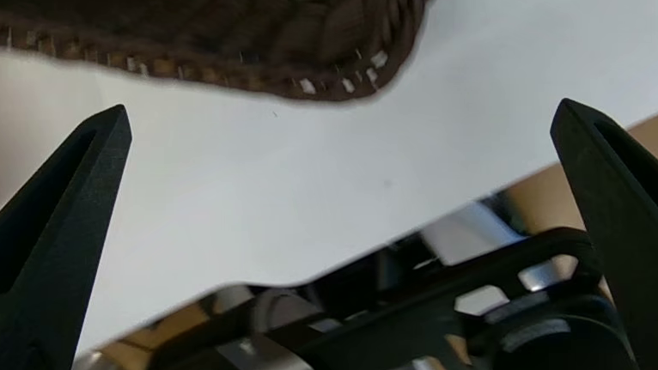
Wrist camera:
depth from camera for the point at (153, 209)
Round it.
I'd estimate 15 in.
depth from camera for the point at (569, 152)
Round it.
I'd estimate 5 in.
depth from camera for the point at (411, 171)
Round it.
I'd estimate 13 in.
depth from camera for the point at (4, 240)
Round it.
I'd estimate 3 in.
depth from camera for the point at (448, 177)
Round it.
I'd estimate 13 in.
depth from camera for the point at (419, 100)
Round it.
I'd estimate 13 in.
